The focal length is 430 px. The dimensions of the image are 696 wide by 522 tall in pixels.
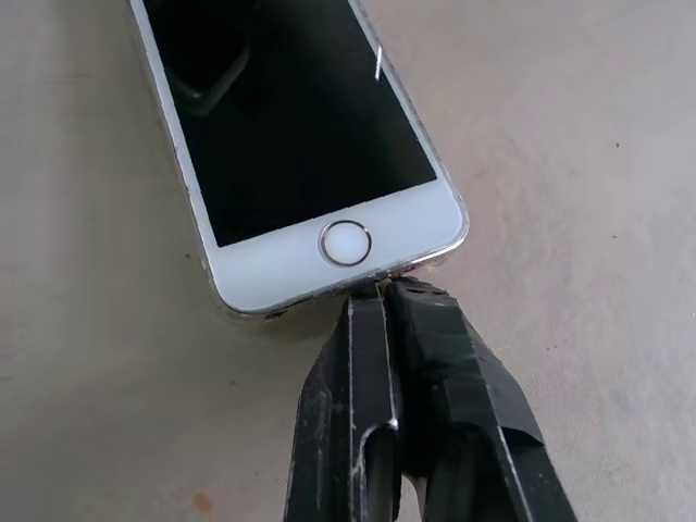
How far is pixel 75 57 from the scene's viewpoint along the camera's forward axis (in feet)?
0.40

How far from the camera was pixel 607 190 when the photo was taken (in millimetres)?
127

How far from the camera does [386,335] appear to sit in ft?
0.23

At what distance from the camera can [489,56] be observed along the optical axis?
5.45 inches

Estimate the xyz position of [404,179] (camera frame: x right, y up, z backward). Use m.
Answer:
(0.015, 0.019, -0.102)

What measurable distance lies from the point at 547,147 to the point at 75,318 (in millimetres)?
137

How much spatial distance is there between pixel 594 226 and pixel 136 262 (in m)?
0.12

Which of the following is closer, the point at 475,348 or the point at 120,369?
the point at 475,348

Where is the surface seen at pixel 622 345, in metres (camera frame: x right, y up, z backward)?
(0.074, -0.022, -0.112)

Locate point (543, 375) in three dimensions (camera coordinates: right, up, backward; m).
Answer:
(0.051, -0.029, -0.108)

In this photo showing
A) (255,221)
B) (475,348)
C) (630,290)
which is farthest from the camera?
(630,290)

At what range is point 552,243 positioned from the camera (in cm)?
11.9

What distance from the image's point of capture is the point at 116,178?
4.39 inches

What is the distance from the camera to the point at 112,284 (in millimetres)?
103

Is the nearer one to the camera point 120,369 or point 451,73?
point 120,369

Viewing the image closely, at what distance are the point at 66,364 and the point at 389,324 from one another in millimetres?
74

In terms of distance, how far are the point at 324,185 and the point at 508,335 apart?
0.06m

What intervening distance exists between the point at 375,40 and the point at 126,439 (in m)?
0.12

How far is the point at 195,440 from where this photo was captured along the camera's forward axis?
9.3 centimetres

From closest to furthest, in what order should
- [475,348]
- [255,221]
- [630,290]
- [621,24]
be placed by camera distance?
[475,348] < [255,221] < [630,290] < [621,24]

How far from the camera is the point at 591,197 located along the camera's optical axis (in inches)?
4.94

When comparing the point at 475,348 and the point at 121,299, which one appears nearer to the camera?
the point at 475,348

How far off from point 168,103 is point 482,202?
0.09 m
